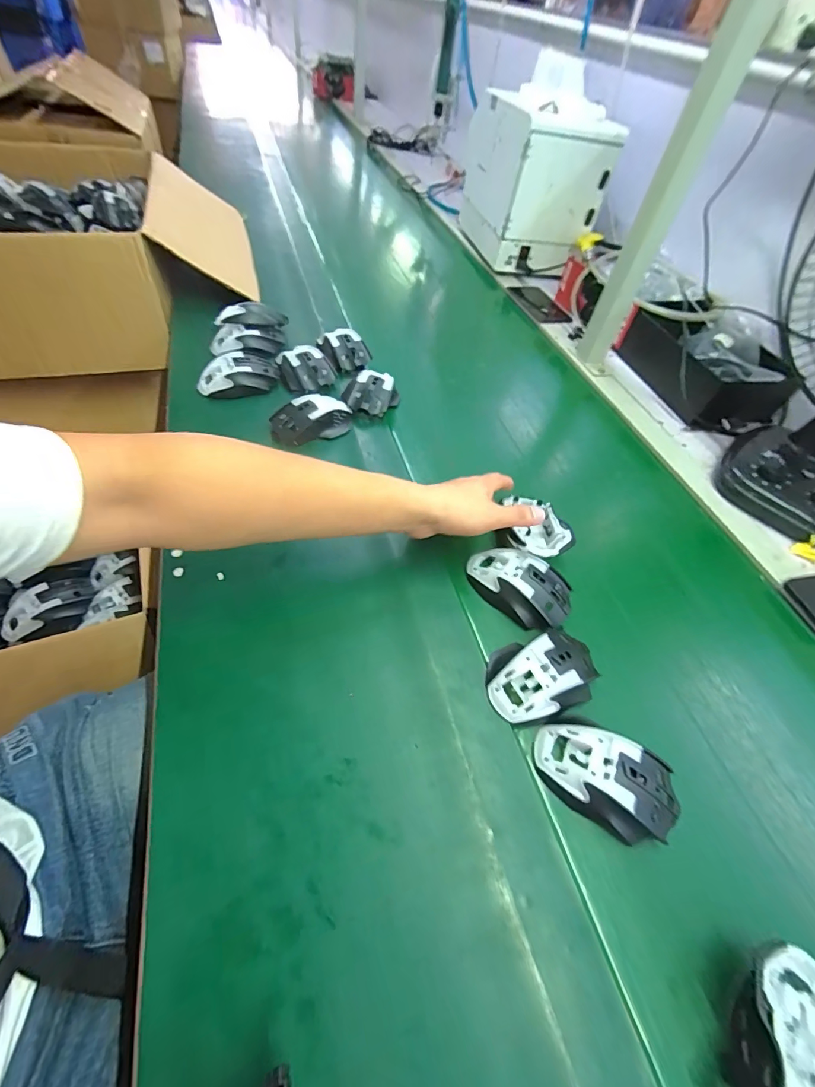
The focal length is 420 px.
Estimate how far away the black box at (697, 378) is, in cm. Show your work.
Opposite edges: (621, 339), (786, 404)
Actual size: about 31.4 cm
Size in pixels = sqrt((786 - 621)^2 + (404 - 339)^2) = 177 px
Distance from the camera = focal length * actual size / size in pixels = 420 * 31.4 / 177 = 74.5 cm
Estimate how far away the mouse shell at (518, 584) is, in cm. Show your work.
Opposite edges: (473, 555), (565, 621)
Actual size: about 12.5 cm
Size in pixels = sqrt((565 - 473)^2 + (621 - 555)^2) = 113 px
Distance from the camera = focal length * actual size / size in pixels = 420 * 12.5 / 113 = 46.5 cm
